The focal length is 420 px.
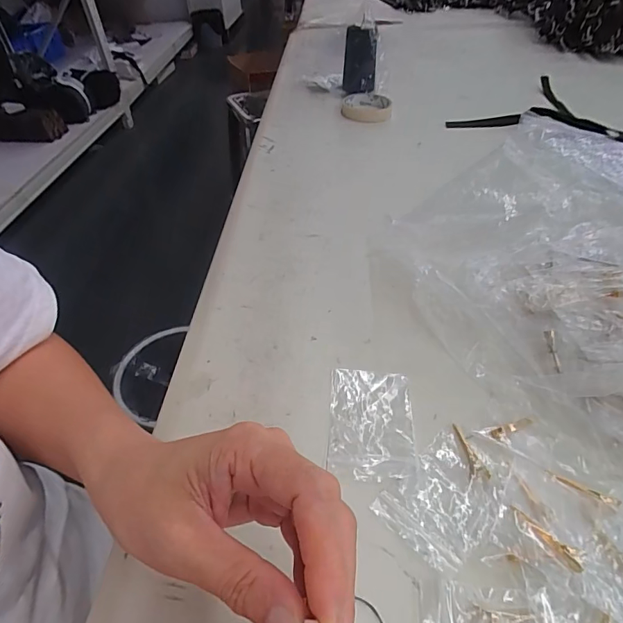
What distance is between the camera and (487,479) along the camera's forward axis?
0.915ft

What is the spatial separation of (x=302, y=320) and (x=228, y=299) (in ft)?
0.248

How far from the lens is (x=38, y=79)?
2.271m

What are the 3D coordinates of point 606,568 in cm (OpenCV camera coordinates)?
(16.5, 14.3, 23.6)

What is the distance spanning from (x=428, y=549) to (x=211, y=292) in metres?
0.279

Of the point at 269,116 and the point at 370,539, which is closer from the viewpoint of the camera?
the point at 370,539

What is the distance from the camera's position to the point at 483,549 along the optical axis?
0.247 m

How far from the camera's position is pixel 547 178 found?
331 mm

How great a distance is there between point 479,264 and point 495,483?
0.645 feet

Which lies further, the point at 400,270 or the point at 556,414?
the point at 400,270

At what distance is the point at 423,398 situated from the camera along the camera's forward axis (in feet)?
1.073

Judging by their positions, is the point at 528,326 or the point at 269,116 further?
the point at 269,116

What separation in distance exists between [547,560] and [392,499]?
0.090 metres

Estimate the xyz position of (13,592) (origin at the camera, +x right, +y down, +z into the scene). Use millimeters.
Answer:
(-173, 162, 241)

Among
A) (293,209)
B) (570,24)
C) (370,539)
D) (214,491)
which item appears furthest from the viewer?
(570,24)

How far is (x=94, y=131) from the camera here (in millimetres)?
2387

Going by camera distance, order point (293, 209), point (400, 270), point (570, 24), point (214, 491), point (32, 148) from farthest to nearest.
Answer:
point (32, 148), point (570, 24), point (293, 209), point (400, 270), point (214, 491)

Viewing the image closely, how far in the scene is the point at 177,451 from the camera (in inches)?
7.41

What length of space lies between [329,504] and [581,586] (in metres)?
0.180

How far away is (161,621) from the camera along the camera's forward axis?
226 millimetres

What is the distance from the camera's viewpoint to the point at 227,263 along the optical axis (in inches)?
17.26

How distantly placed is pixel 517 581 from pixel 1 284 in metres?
0.368

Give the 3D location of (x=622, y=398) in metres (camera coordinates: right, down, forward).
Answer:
(0.230, 0.064, 0.313)
